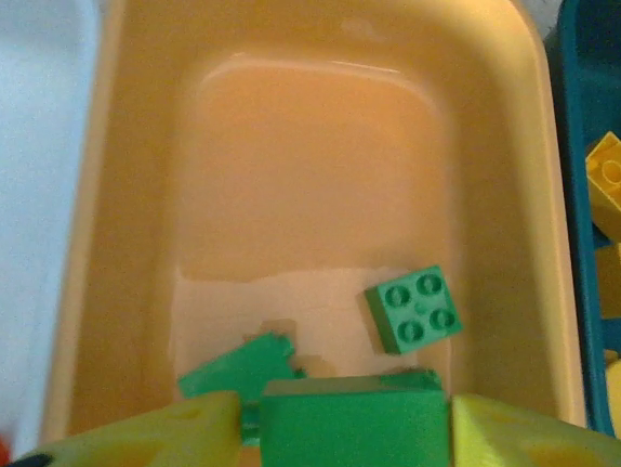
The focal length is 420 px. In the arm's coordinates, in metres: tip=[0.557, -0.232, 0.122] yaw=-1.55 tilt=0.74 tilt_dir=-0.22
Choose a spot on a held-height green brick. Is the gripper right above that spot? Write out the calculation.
Held-height green brick: pixel (354, 461)
Spot straight below the gripper: (343, 414)
Error right in the picture ≈ 0.000 m
Error up in the picture ≈ -0.008 m
Picture right, in the arm's axes = (cos(yaw), sin(yaw)) = (cos(-1.55), sin(-1.55)) = (0.021, -1.000)
Picture up, in the arm's axes = (-sin(yaw), cos(yaw)) = (1.000, 0.021)
Move = error right × picture right + error up × picture up = 0.000 × (0.021, -1.000) + (-0.008) × (1.000, 0.021) = (-0.008, 0.000) m
Goal = tip + move = (0.557, -0.232) + (-0.008, 0.000) = (0.549, -0.232) m
Length of the move = √((-0.008)² + 0.000²) = 0.008 m
Lined up (within 0.02 m)? 0.008 < 0.02, so yes
